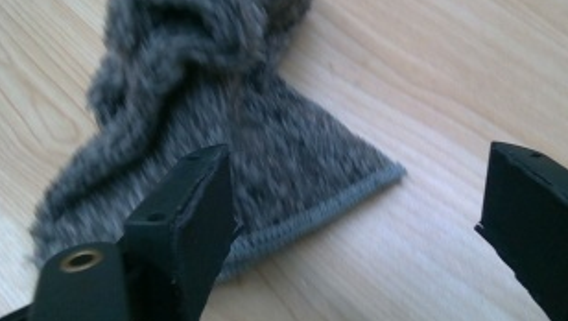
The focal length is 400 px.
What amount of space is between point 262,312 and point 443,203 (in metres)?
0.084

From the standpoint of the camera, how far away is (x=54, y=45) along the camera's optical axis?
19.6cm

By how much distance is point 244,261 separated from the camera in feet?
0.476

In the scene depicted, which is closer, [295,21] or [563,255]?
[563,255]

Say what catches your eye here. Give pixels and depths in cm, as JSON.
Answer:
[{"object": "cloth", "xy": [218, 93], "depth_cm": 14.8}]

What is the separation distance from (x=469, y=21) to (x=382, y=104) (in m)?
0.084

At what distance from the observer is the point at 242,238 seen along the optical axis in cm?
13.5

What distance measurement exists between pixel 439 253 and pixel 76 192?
13.8 cm

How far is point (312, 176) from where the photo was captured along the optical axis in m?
0.157

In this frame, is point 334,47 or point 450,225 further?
point 334,47

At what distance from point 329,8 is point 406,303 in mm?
155

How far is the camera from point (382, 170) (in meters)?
0.162

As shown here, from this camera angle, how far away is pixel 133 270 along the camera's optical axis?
0.225 feet

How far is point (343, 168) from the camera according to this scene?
6.27 inches

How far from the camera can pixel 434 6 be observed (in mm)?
220

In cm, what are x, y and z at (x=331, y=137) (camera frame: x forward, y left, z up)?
(16.4, -2.0, 1.0)

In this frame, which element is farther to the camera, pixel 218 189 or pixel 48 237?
pixel 48 237

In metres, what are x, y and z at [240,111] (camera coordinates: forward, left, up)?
(0.161, 0.017, 0.020)
